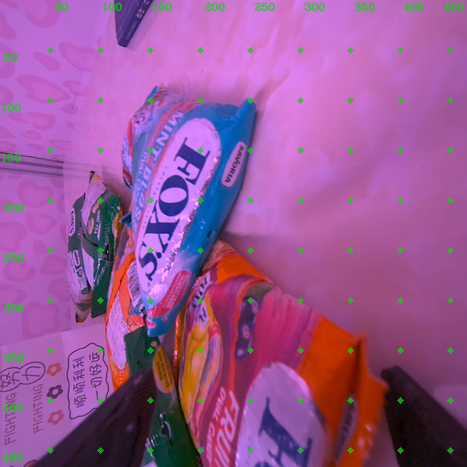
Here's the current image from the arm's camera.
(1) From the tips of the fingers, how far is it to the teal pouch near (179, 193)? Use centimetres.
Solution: 9.7 centimeters
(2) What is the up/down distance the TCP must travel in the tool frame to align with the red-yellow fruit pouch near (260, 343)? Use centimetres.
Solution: up 0.8 centimeters
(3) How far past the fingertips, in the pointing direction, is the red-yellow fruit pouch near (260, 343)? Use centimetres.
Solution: 1.0 centimeters
